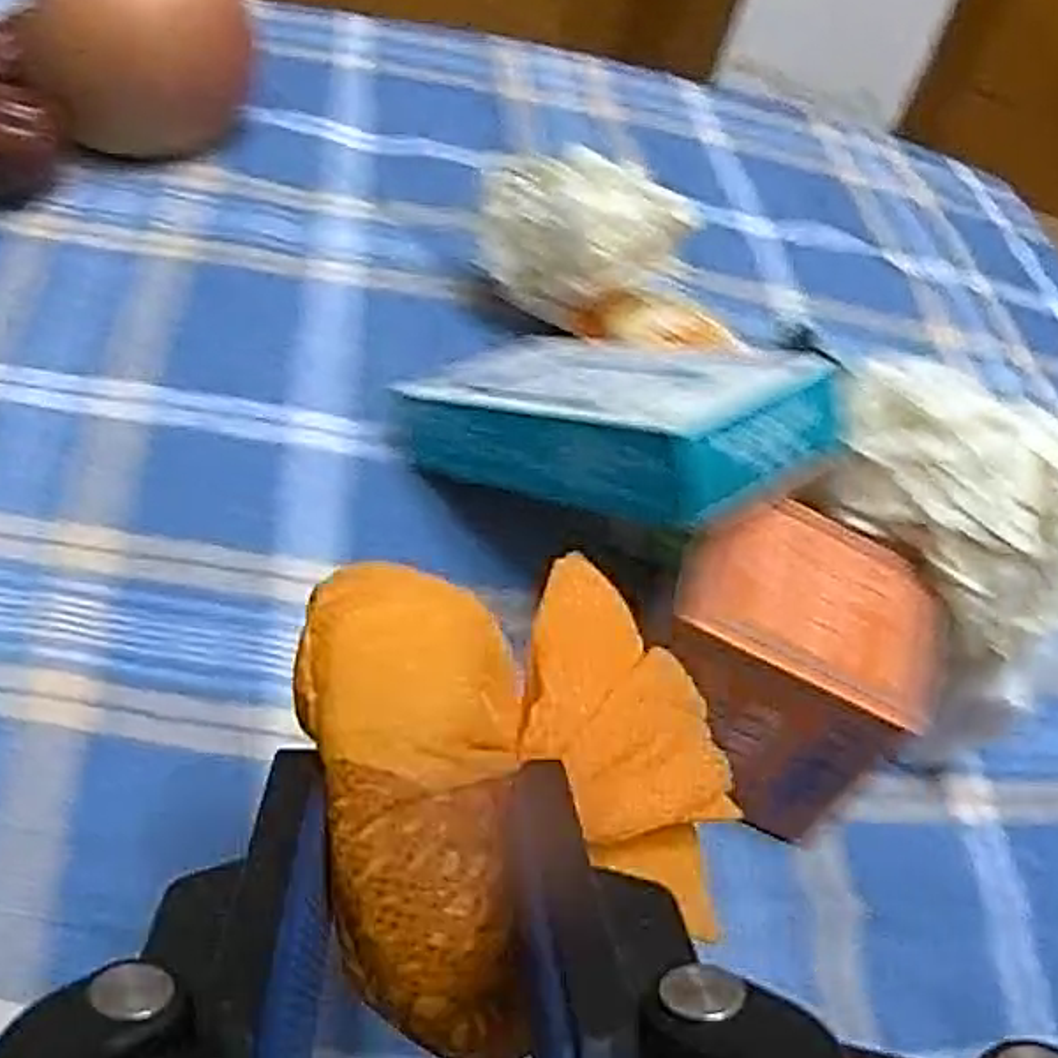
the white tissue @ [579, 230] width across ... 5.1 cm
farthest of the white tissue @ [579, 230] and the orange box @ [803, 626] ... the white tissue
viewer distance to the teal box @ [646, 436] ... 18.7 cm
